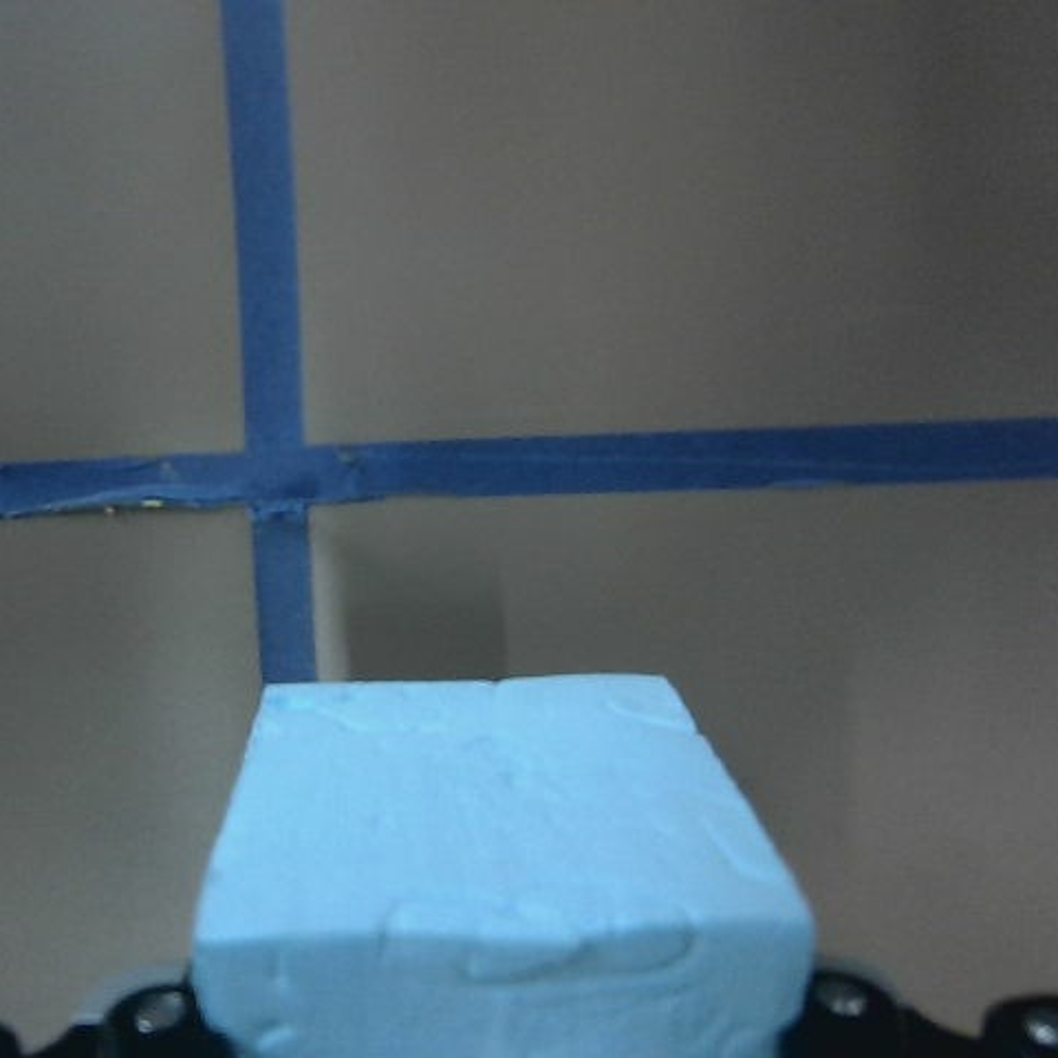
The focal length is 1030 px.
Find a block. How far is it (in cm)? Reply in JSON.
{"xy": [521, 869], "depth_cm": 10.6}
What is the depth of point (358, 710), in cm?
14.1
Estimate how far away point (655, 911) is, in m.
0.099
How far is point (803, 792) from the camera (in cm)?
17.7
